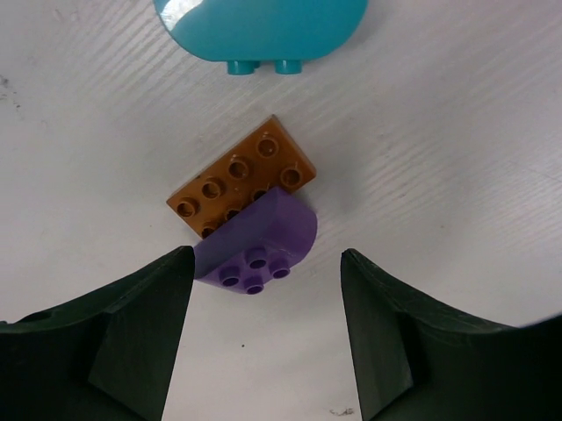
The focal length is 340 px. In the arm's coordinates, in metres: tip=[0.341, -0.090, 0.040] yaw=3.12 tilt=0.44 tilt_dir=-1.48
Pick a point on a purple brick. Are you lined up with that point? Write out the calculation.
Purple brick: pixel (256, 247)
Going straight down, the gripper lands at: (264, 255)
Gap right in the picture ≈ -0.003 m
Gap up in the picture ≈ 0.007 m
Picture right, in the arm's axes = (cos(yaw), sin(yaw)) = (cos(3.12), sin(3.12)) = (-1.000, 0.022)
Picture up, in the arm's axes = (-sin(yaw), cos(yaw)) = (-0.022, -1.000)
Move = gap right * picture right + gap up * picture up = -0.003 * (-1.000, 0.022) + 0.007 * (-0.022, -1.000) = (0.003, -0.007) m
Target = tip + move = (0.341, -0.090) + (0.003, -0.007) = (0.344, -0.097) m
Length of the move = sqrt(0.003^2 + (-0.007)^2) = 0.008 m
Lined up (within 0.02 m)? 0.008 < 0.02, so yes
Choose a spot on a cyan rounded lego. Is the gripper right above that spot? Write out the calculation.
Cyan rounded lego: pixel (239, 32)
Going straight down, the gripper lands at: (264, 255)
Gap right in the picture ≈ -0.006 m
Gap up in the picture ≈ 0.085 m
Picture right, in the arm's axes = (cos(yaw), sin(yaw)) = (cos(3.12), sin(3.12)) = (-1.000, 0.022)
Picture up, in the arm's axes = (-sin(yaw), cos(yaw)) = (-0.022, -1.000)
Move = gap right * picture right + gap up * picture up = -0.006 * (-1.000, 0.022) + 0.085 * (-0.022, -1.000) = (0.004, -0.085) m
Target = tip + move = (0.341, -0.090) + (0.004, -0.085) = (0.345, -0.175) m
Length of the move = sqrt(0.004^2 + (-0.085)^2) = 0.085 m
Lined up (within 0.02 m)? 0.085 >= 0.02, so no
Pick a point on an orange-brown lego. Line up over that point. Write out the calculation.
Orange-brown lego: pixel (268, 160)
Going straight down, the gripper lands at: (264, 255)
Gap right in the picture ≈ 0.000 m
Gap up in the picture ≈ 0.038 m
Picture right, in the arm's axes = (cos(yaw), sin(yaw)) = (cos(3.12), sin(3.12)) = (-1.000, 0.022)
Picture up, in the arm's axes = (-sin(yaw), cos(yaw)) = (-0.022, -1.000)
Move = gap right * picture right + gap up * picture up = 0.000 * (-1.000, 0.022) + 0.038 * (-0.022, -1.000) = (-0.001, -0.038) m
Target = tip + move = (0.341, -0.090) + (-0.001, -0.038) = (0.340, -0.128) m
Length of the move = sqrt((-0.001)^2 + (-0.038)^2) = 0.038 m
Lined up before the move (within 0.02 m)? 0.038 >= 0.02, so no
